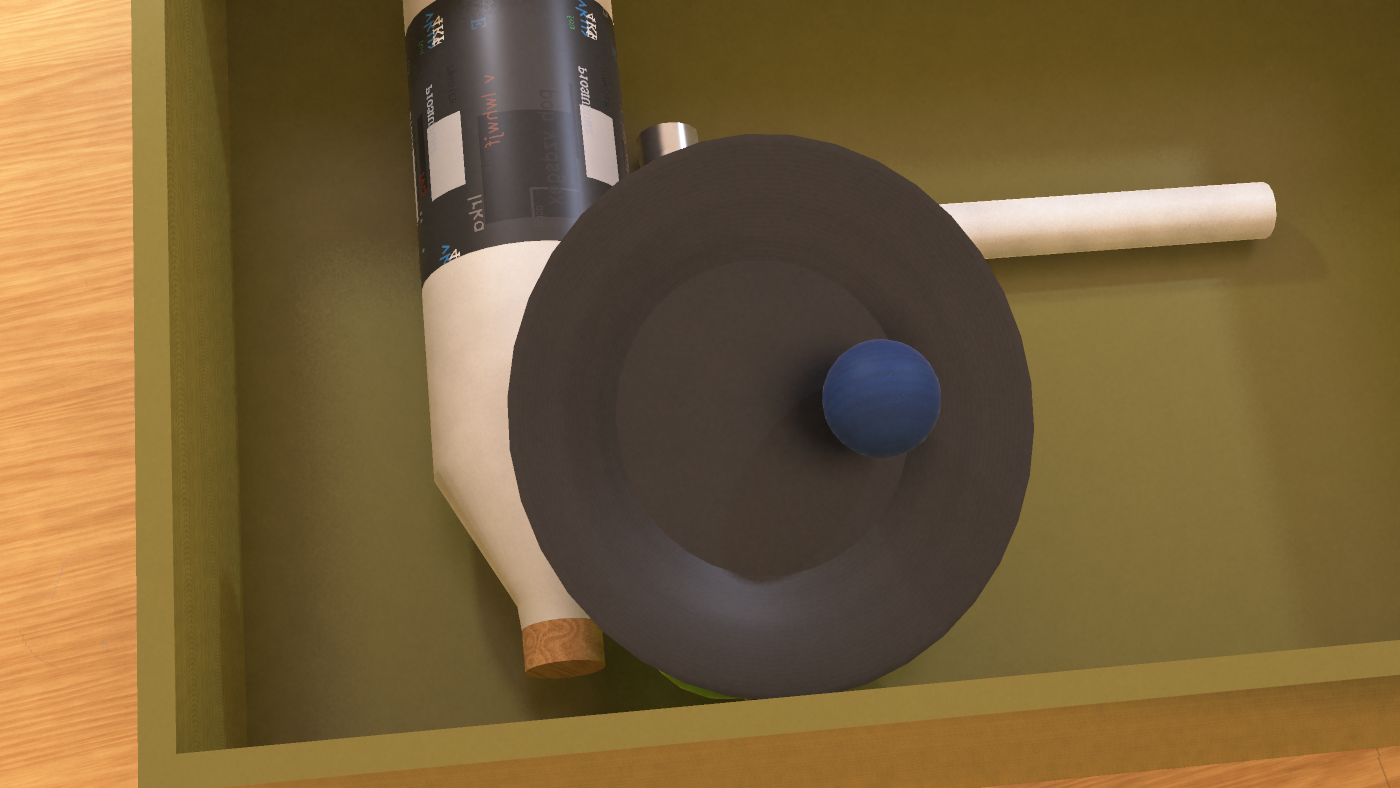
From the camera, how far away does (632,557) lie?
2.170ft

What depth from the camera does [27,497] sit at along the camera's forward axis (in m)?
0.759

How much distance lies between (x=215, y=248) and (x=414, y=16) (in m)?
0.127

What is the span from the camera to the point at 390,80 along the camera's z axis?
83.6cm

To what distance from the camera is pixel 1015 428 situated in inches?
27.86

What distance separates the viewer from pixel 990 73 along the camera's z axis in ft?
2.840

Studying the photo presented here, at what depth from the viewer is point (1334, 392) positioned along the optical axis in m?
0.825

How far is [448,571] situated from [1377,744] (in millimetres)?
381

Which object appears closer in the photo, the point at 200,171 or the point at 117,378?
the point at 200,171

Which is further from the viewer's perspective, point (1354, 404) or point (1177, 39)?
point (1177, 39)

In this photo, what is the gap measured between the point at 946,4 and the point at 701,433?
29.9cm

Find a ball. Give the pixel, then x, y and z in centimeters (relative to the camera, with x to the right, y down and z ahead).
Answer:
(881,398), at (6.3, 0.2, 66.1)

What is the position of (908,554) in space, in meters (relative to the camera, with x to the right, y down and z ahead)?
(0.077, 0.059, 0.698)

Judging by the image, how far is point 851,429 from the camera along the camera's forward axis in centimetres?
66.8

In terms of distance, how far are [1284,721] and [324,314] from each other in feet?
1.357

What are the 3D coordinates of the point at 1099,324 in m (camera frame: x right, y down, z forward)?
(0.174, -0.030, 0.826)

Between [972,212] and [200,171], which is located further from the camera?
[972,212]

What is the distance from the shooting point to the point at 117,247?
0.800 m
